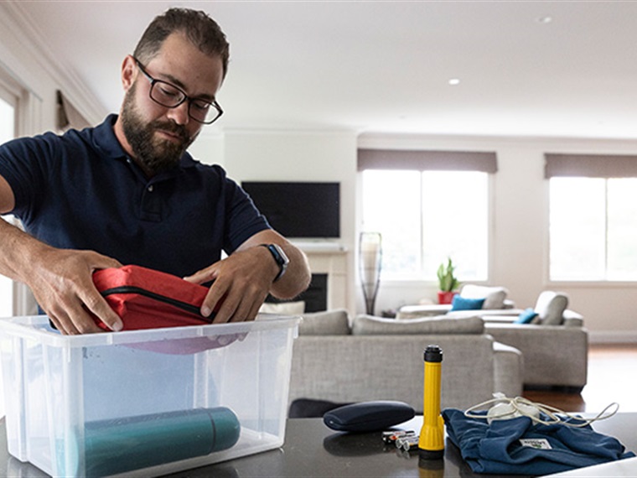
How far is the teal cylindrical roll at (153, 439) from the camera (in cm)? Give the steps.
Opposite edges: (84, 452), (241, 430)
Real span ≈ 19.9 cm
Span in pixels = √((241 − 84)² + (452 − 430)²) = 159 px
Focal length ≈ 700 px
Depth = focal length × real span / span in pixels = 700 × 19.9 / 159 = 87.6 cm
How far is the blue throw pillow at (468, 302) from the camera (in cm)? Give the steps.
Opposite edges: (451, 303), (484, 304)
Real span ≈ 32.8 cm
Span in pixels = √((484 − 451)² + (304 − 303)²) = 33 px
Depth = focal length × real span / span in pixels = 700 × 32.8 / 33 = 695.8 cm
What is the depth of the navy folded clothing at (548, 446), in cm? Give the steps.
Opposite edges: (447, 433), (633, 455)
Real span ≈ 26.4 cm
Span in pixels = √((633 − 447)² + (455 − 433)²) = 187 px
Depth = focal length × real span / span in pixels = 700 × 26.4 / 187 = 98.8 cm
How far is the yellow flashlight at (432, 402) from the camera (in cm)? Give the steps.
Opposite edges: (431, 345), (431, 459)
Real span ≈ 16.8 cm
Span in pixels = 459 − 345 = 114 px
Depth = focal length × real span / span in pixels = 700 × 16.8 / 114 = 103.2 cm
